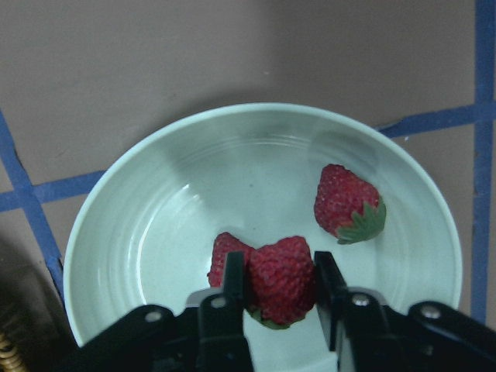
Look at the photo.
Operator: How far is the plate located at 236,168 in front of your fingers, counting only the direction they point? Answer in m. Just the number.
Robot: 0.027
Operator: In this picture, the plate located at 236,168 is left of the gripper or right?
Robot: left
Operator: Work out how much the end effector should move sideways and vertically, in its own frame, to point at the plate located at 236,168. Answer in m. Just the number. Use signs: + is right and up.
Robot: (-0.021, 0.042)
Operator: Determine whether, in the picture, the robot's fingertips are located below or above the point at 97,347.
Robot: above
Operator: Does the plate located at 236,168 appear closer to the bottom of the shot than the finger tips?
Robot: no
